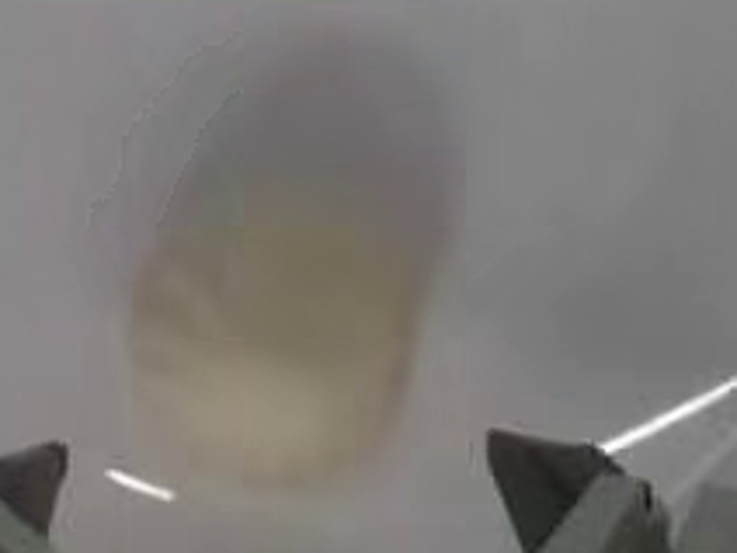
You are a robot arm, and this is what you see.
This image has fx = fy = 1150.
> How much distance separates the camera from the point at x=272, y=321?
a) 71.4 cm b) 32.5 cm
b)
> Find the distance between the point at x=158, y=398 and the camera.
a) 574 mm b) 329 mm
b)
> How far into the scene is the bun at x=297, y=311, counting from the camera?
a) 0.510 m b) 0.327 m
b)
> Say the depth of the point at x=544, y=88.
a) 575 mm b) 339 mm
b)
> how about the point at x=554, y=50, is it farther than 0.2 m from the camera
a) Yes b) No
a)
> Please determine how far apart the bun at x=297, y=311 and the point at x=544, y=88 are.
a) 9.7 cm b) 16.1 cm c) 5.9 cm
a)
